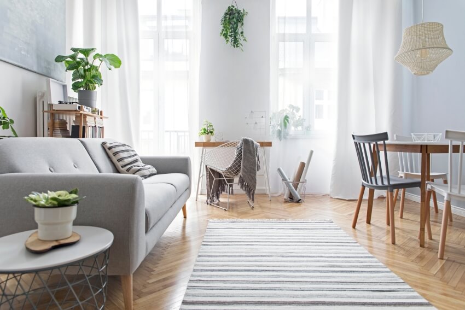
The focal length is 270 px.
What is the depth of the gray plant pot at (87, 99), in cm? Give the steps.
Edge pixels: (78, 98), (96, 98)
Real size ≈ 20.1 cm
Size in the image = 96 - 78 = 18 px
Distance = focal length * real size / size in the image = 270 * 20.1 / 18 = 301.5 cm
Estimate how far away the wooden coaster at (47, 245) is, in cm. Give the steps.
Edge pixels: (25, 241), (78, 241)
Real size ≈ 17.4 cm
Size in the image = 78 - 25 = 53 px
Distance = focal length * real size / size in the image = 270 * 17.4 / 53 = 88.6 cm
